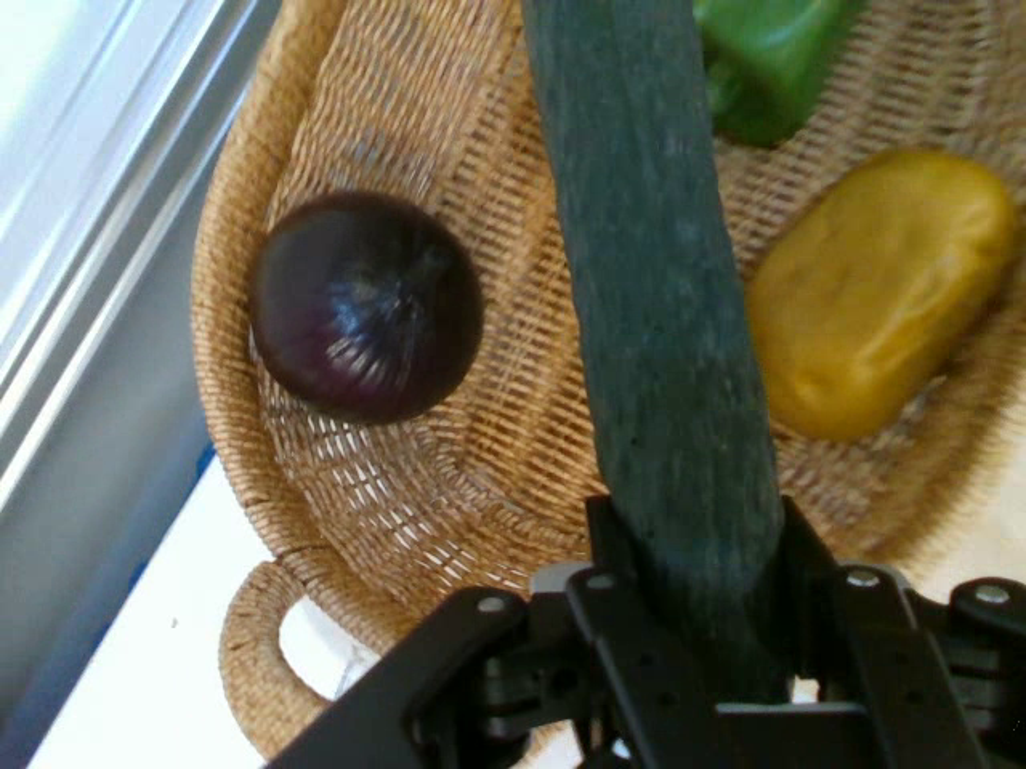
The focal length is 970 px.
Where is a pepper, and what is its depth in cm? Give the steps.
Position in the image: (863, 297)
Edges: (799, 222), (949, 351)
Apparent size = √((949 − 799)² + (351 − 222)²) = 198 px
Real size ≈ 5.8 cm
Depth = focal length × real size / apparent size = 970 × 5.8 / 198 = 28.4 cm
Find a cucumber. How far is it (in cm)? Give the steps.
Position in the image: (670, 372)
Edges: (584, 362), (747, 334)
Apparent size = √((747 − 584)² + (362 − 334)²) = 165 px
Real size ≈ 2.8 cm
Depth = focal length × real size / apparent size = 970 × 2.8 / 165 = 16.5 cm
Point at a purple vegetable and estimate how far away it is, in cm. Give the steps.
Position in the image: (364, 292)
Edges: (250, 307), (481, 307)
Apparent size = 481 − 250 = 231 px
Real size ≈ 7.7 cm
Depth = focal length × real size / apparent size = 970 × 7.7 / 231 = 32.3 cm
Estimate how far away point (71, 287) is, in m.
0.466
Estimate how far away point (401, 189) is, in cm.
37.9
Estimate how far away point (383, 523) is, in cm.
35.7
